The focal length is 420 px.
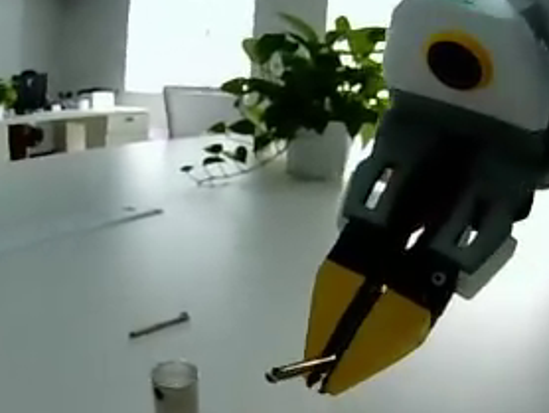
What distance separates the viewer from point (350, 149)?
92.4 centimetres

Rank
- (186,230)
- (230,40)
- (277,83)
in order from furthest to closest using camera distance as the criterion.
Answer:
(230,40), (277,83), (186,230)

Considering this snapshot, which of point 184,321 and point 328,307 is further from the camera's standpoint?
point 184,321

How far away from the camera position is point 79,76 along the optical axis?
4754 mm

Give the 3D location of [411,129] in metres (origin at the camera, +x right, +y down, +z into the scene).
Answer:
(0.064, -0.037, 0.187)

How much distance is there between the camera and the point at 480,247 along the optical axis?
149 mm

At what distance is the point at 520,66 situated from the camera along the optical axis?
0.127 m

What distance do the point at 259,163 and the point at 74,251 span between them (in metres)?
0.627

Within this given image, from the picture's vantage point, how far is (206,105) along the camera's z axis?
5.900ft

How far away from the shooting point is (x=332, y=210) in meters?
0.665

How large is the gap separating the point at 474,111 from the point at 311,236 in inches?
15.18

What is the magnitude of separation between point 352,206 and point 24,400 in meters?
0.213

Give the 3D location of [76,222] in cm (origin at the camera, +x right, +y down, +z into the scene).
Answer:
(-25.8, 1.5, 50.5)

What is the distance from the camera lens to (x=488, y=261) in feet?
0.481

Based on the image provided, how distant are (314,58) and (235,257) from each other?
0.570 metres

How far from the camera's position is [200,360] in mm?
263

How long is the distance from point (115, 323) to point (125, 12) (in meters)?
4.659

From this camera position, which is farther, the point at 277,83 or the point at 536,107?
the point at 277,83

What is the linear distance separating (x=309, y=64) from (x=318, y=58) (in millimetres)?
27

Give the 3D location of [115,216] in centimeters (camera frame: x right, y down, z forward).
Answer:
(-21.4, 1.0, 54.0)

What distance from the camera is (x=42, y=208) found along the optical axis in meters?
0.552

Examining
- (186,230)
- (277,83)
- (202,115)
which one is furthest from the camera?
(202,115)

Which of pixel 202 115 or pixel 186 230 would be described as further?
pixel 202 115
